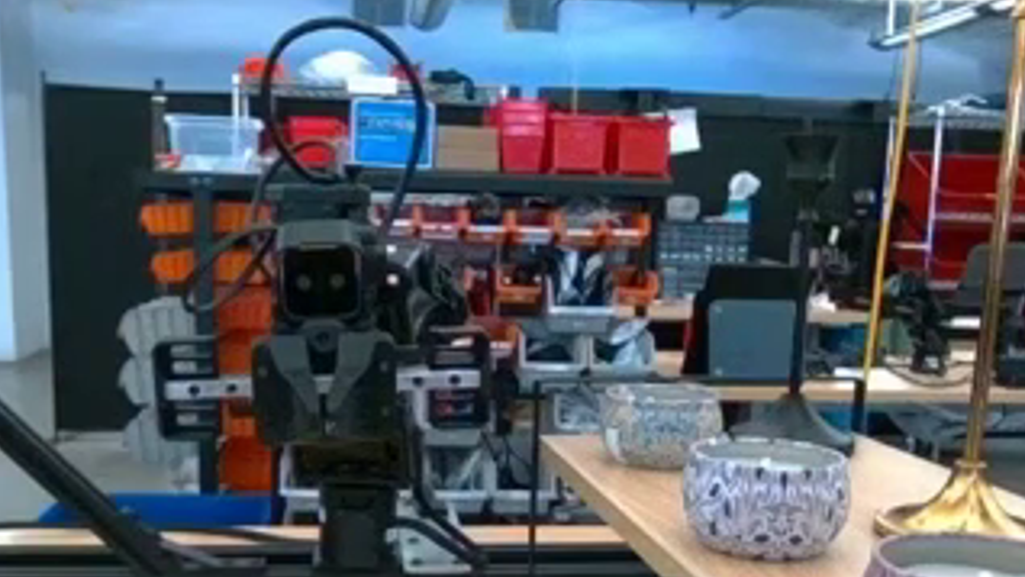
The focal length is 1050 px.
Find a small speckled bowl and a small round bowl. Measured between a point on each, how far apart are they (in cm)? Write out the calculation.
Small speckled bowl: at (662, 417), depth ≈ 51.4 cm
Small round bowl: at (762, 485), depth ≈ 37.2 cm
Gap across the image ≈ 2.9 cm
Depth gap = 51.4 - 37.2 = 14.2 cm
Distance = √(gap across the image² + depth gap²) = √(2.9² + 14.2²) = 14.5 cm
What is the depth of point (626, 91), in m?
4.84
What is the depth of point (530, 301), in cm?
236.6
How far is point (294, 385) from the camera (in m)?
0.54
